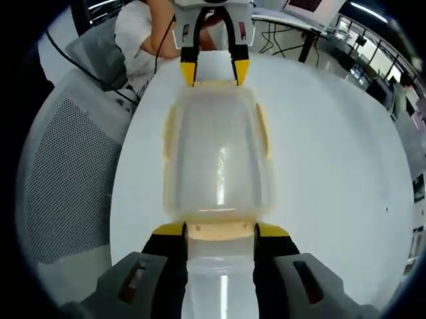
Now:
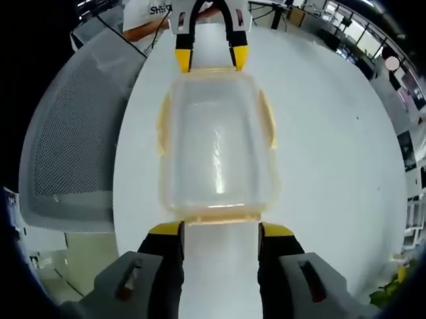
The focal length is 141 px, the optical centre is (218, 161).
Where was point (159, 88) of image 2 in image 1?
[146, 206]
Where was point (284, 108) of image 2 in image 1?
[316, 248]
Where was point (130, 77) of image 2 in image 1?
[110, 155]
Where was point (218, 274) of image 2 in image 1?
out of view
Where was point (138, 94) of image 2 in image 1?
[120, 203]
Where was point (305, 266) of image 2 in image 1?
on the gripper
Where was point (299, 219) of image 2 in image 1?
out of view
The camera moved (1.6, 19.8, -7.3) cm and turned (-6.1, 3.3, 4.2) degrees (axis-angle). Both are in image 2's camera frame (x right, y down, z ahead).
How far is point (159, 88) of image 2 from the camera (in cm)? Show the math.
Same point in image 1: (146, 206)
Lens distortion: too large to triangulate
Depth ≈ 24.0 cm
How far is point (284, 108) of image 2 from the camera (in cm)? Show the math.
Same point in image 1: (316, 248)
Lens distortion: too large to triangulate
Depth ≈ 23.0 cm
